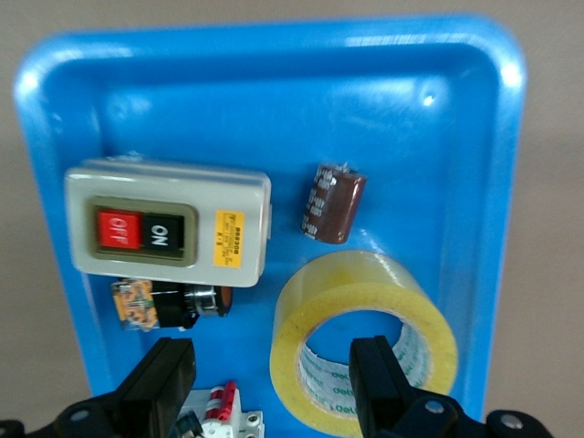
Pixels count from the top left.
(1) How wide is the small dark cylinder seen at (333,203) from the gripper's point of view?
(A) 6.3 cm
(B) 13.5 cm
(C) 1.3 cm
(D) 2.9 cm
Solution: (D) 2.9 cm
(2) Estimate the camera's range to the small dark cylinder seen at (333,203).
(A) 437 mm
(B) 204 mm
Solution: (B) 204 mm
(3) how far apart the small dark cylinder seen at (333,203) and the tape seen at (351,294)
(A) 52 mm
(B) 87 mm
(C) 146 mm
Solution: (A) 52 mm
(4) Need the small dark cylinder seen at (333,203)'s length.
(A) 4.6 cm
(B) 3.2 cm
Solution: (A) 4.6 cm
